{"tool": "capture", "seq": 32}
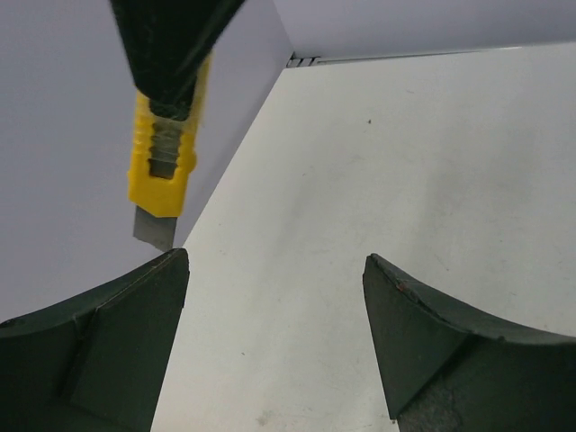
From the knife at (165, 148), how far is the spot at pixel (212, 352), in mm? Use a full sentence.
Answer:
The straight-line distance between the knife at (165, 148) and the spot at pixel (212, 352) is 396 mm.
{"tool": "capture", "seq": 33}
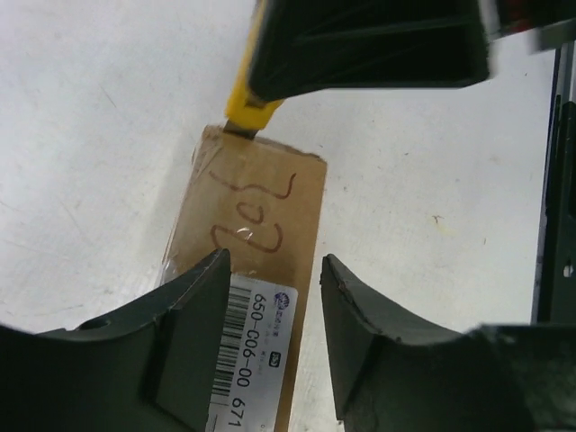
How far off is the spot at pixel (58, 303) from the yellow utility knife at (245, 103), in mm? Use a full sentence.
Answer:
The direct distance between the yellow utility knife at (245, 103) and the spot at pixel (58, 303) works out to 161 mm.
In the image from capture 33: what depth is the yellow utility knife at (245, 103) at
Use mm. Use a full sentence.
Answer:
The distance from the camera to the yellow utility knife at (245, 103) is 155 mm.
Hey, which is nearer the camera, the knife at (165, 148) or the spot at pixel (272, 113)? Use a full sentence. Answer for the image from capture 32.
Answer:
Of the knife at (165, 148) and the spot at pixel (272, 113), the one in front from the camera's view is the knife at (165, 148).
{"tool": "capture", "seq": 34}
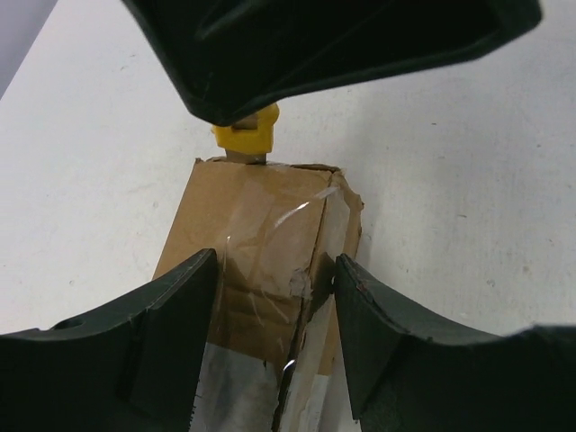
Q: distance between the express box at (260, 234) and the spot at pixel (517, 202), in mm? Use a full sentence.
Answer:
Measured in 3D, the distance from the express box at (260, 234) to the spot at pixel (517, 202) is 144 mm.
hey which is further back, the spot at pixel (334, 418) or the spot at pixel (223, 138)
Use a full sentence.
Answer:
As for the spot at pixel (334, 418) and the spot at pixel (223, 138), the farther away is the spot at pixel (334, 418).
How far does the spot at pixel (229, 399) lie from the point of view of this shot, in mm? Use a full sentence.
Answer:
Along the camera's viewing axis, the spot at pixel (229, 399) is 123 mm out.
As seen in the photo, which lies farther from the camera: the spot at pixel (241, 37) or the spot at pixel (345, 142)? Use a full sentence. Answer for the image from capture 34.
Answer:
Of the spot at pixel (241, 37) and the spot at pixel (345, 142), the one farther from the camera is the spot at pixel (345, 142).
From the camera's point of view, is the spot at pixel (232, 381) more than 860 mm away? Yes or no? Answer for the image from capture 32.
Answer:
no
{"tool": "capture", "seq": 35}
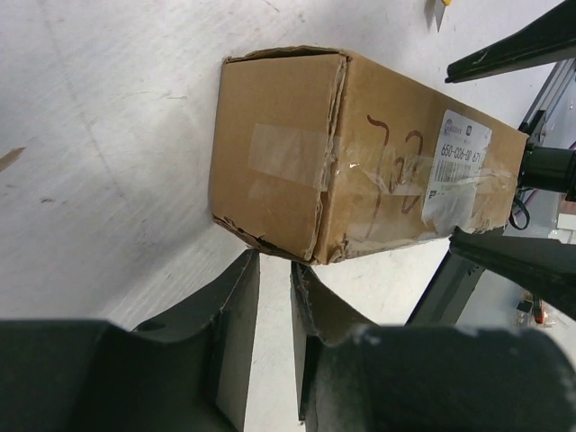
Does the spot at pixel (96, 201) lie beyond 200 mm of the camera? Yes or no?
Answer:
no
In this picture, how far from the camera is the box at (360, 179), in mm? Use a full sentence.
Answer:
Looking through the camera, the box at (360, 179) is about 123 mm away.
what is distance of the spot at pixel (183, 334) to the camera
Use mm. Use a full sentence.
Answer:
Looking through the camera, the spot at pixel (183, 334) is about 65 mm away.
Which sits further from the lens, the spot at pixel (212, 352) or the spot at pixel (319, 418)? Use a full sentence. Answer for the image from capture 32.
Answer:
Between the spot at pixel (212, 352) and the spot at pixel (319, 418), the one that lies farther from the camera is the spot at pixel (212, 352).
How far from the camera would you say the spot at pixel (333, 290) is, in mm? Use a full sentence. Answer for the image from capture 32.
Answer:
Relative to the camera, the spot at pixel (333, 290) sits at a depth of 452 mm.
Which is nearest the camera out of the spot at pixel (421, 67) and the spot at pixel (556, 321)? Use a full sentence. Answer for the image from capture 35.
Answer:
Between the spot at pixel (421, 67) and the spot at pixel (556, 321), the one more in the foreground is the spot at pixel (421, 67).
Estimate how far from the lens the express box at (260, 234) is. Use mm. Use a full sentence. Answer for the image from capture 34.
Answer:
The range from the camera to the express box at (260, 234) is 135 mm.
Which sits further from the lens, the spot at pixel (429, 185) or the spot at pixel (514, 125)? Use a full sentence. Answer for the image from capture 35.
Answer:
Of the pair the spot at pixel (514, 125) and the spot at pixel (429, 185), the one farther out is the spot at pixel (514, 125).
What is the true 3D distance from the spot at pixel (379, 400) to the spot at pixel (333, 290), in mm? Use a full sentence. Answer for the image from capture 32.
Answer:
The actual distance between the spot at pixel (379, 400) and the spot at pixel (333, 290) is close to 136 mm.
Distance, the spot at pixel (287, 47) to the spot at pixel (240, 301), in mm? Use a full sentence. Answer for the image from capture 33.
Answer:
As the crow flies, the spot at pixel (287, 47) to the spot at pixel (240, 301) is 103 mm.
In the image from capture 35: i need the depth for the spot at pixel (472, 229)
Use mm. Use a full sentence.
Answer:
The camera is separated from the spot at pixel (472, 229) by 224 mm.
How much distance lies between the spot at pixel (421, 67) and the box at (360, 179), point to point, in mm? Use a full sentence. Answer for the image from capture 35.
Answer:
In the real scene, the spot at pixel (421, 67) and the box at (360, 179) are separated by 200 mm, point to point.
